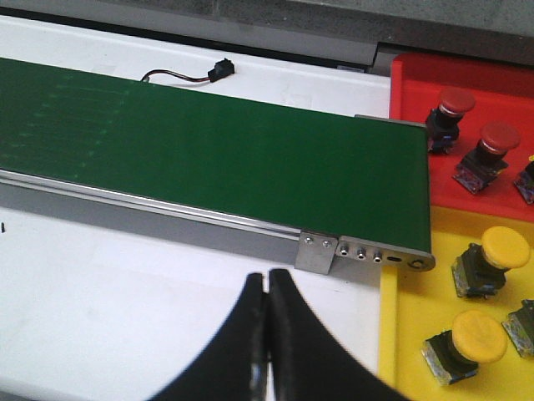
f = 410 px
1. Should a rope on the yellow button at pixel (479, 337) be pulled leftwards to centre it in the frame?
Yes.
2. Would `dist(the yellow button at pixel (479, 337)) > dist(the red button at pixel (456, 99))` evaluate to true, with dist measured from the camera?
No.
3. If the photo is rotated 90 degrees clockwise, which ends up farther left: the red button at pixel (456, 99) or the yellow button at pixel (479, 337)?
The yellow button.
4. If a robot cleared objects in order of distance from the camera, nearest first, would the red button at pixel (456, 99) be cleared before the yellow button at pixel (479, 337)?
No.
